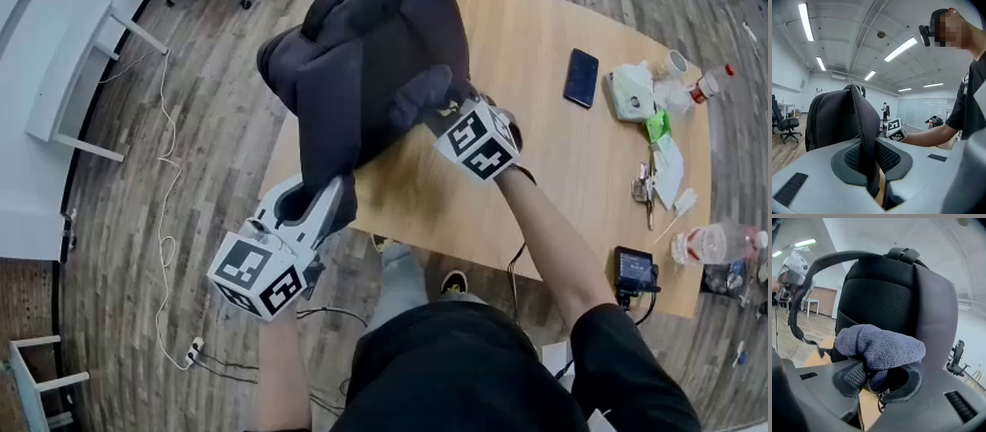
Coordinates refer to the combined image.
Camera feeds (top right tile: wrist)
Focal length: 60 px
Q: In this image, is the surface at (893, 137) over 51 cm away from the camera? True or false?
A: False
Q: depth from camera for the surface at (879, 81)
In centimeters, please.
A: The camera is 522.1 cm from the surface at (879, 81).
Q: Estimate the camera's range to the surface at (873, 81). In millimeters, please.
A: It's about 4835 mm away.
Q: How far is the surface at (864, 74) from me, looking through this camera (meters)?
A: Maybe 4.446 m.
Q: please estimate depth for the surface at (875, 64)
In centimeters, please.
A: The depth is 339.9 cm.
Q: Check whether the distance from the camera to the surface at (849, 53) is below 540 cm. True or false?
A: True
